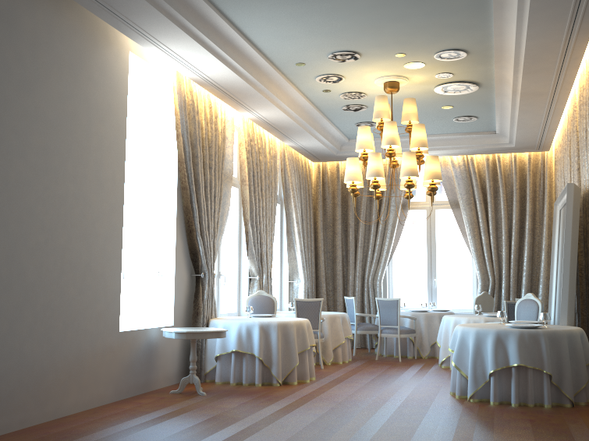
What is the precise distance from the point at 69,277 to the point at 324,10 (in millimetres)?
3936

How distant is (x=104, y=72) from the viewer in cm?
762

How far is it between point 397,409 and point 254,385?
7.70 feet

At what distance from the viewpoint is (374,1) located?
7.33 meters

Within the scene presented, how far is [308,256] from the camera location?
1473 cm

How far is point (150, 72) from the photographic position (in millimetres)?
8984

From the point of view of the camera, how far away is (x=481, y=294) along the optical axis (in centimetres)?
1262

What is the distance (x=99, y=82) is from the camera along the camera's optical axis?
751 centimetres

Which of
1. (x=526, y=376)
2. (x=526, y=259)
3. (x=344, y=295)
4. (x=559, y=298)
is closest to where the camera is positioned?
(x=526, y=376)

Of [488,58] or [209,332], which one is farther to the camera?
[488,58]

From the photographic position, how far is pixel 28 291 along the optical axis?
632cm

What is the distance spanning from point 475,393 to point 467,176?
24.0 feet

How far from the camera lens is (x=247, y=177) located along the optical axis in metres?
11.4

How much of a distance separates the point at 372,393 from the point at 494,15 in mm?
4643

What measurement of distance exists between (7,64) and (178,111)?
3.25m

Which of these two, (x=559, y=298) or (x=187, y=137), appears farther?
(x=559, y=298)

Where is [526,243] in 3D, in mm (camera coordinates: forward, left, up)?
(13997, -4655, -460)

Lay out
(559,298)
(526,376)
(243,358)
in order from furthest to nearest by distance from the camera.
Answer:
(559,298) → (243,358) → (526,376)

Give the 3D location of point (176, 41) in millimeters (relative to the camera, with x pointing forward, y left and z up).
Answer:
(7830, 1345, 2044)

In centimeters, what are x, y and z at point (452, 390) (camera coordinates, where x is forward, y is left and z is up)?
(850, -192, -207)

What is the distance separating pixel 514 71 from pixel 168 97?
465 centimetres

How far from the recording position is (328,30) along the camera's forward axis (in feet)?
26.8

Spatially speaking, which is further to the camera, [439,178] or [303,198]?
[303,198]
